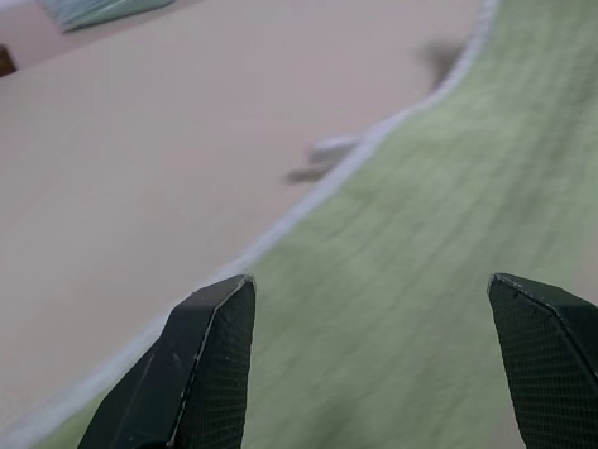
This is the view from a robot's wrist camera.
Query: depth of the spot at pixel x=424, y=81
Use centimeters. A rough figure will do. Spell it out.
Result: Twenty-nine centimetres
Query: I want to know how far the spot at pixel x=30, y=5 is from the camera. Use centimeters. A rough figure will do. Spell it out.
Result: Fifty-five centimetres
Query: Which is closer to the camera if you compare the spot at pixel x=445, y=445 and the spot at pixel x=477, y=75?
Result: The spot at pixel x=445, y=445
Query: Between the spot at pixel x=113, y=411 and the spot at pixel x=259, y=192, what's closest to the camera?
Result: The spot at pixel x=113, y=411
